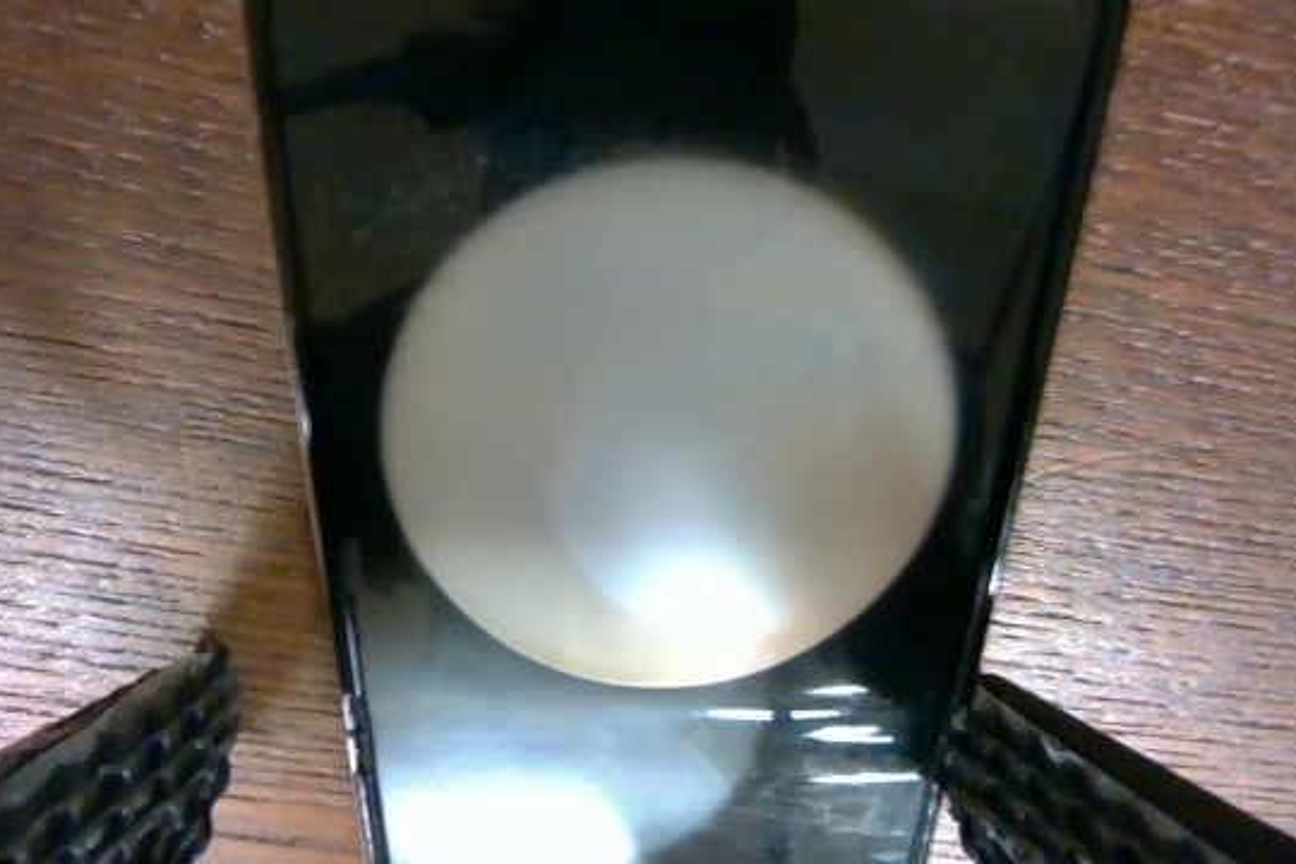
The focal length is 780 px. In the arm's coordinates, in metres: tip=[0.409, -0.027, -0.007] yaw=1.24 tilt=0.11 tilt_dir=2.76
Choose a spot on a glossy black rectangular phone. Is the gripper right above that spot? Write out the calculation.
Glossy black rectangular phone: at (920, 104)
Where the gripper would land: (595, 709)
Offset right in the picture: about 0.029 m
Offset up in the picture: about 0.069 m
Picture right, in the arm's axes = (cos(yaw), sin(yaw)) = (cos(1.24), sin(1.24)) = (0.325, 0.946)
Picture up, in the arm's axes = (-sin(yaw), cos(yaw)) = (-0.946, 0.325)
Move = offset right * picture right + offset up * picture up = 0.029 * (0.325, 0.946) + 0.069 * (-0.946, 0.325) = (-0.056, 0.050) m
New position = tip + move = (0.409, -0.027) + (-0.056, 0.050) = (0.353, 0.023) m
Distance to move = sqrt((-0.056)^2 + 0.050^2) = 0.075 m
Lined up (within 0.02 m)? 0.075 >= 0.02, so no
